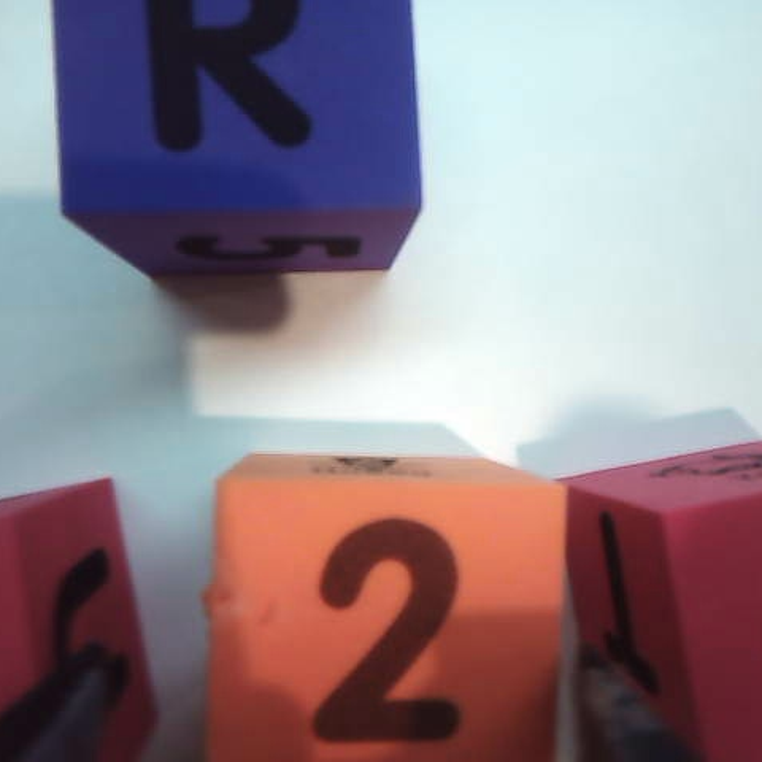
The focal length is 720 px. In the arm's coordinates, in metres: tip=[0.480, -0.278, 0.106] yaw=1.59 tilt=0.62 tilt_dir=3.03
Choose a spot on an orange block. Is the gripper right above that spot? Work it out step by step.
Orange block: pixel (386, 596)
Going straight down, the gripper lands at: (338, 657)
Offset right in the image ≈ 0.007 m
Offset up in the image ≈ 0.008 m
Image right, in the arm's axes = (cos(yaw), sin(yaw)) = (cos(1.59), sin(1.59)) = (-0.019, 1.000)
Image up, in the arm's axes = (-sin(yaw), cos(yaw)) = (-1.000, -0.019)
Move = offset right × image right + offset up × image up = 0.007 × (-0.019, 1.000) + 0.008 × (-1.000, -0.019) = (-0.008, 0.007) m
Goal = tip + move = (0.480, -0.278) + (-0.008, 0.007) = (0.472, -0.271) m
Distance to move = √((-0.008)² + 0.007²) = 0.011 m
Lined up (within 0.02 m)? 0.011 < 0.02, so yes
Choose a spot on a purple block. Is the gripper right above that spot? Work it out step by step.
Purple block: pixel (238, 134)
Going straight down, the gripper lands at: (338, 657)
Offset right in the image ≈ -0.017 m
Offset up in the image ≈ 0.072 m
Image right, in the arm's axes = (cos(yaw), sin(yaw)) = (cos(1.59), sin(1.59)) = (-0.019, 1.000)
Image up, in the arm's axes = (-sin(yaw), cos(yaw)) = (-1.000, -0.019)
Move = offset right × image right + offset up × image up = -0.017 × (-0.019, 1.000) + 0.072 × (-1.000, -0.019) = (-0.072, -0.018) m
Goal = tip + move = (0.480, -0.278) + (-0.072, -0.018) = (0.408, -0.296) m
Distance to move = √((-0.072)² + (-0.018)²) = 0.074 m
Lined up (within 0.02 m)? 0.074 ≥ 0.02, so no
